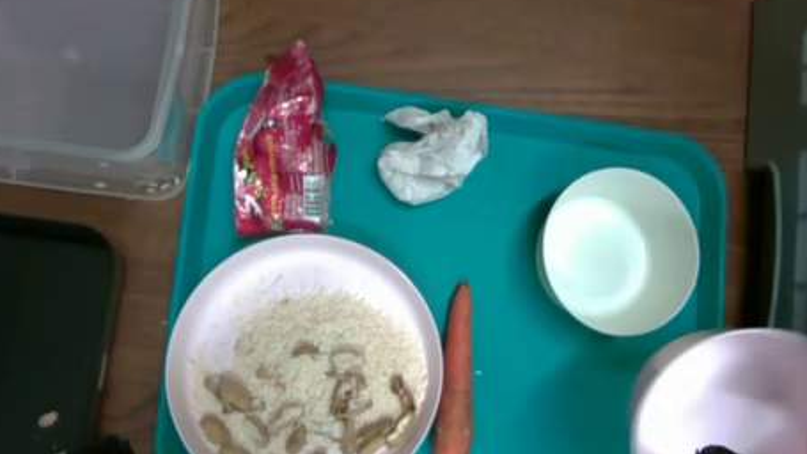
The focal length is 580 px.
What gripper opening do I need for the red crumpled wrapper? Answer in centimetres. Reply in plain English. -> In reality, the red crumpled wrapper is 6.0 centimetres wide.
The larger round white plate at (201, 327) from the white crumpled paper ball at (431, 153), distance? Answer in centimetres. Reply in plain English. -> The distance from the larger round white plate to the white crumpled paper ball is 19.6 centimetres.
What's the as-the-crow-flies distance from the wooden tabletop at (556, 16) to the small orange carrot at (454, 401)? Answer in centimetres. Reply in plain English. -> Measured point to point, the wooden tabletop and the small orange carrot are 31.8 centimetres apart.
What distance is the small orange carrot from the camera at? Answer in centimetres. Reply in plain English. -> From where the picture was taken, the small orange carrot is about 40.0 centimetres away.
